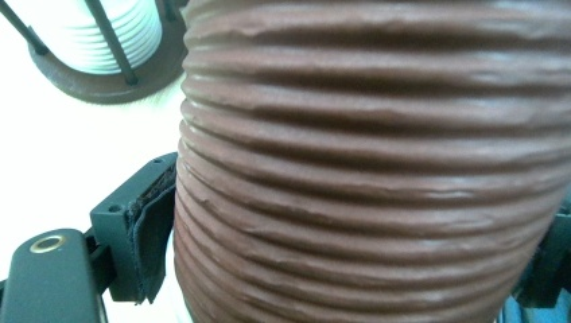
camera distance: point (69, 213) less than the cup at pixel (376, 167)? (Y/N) N
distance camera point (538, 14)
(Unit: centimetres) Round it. around 4 cm
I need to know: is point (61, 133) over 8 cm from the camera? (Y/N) Y
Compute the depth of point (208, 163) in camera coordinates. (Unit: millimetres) around 57 mm
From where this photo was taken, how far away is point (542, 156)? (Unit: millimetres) around 48 mm
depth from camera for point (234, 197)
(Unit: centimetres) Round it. around 5 cm
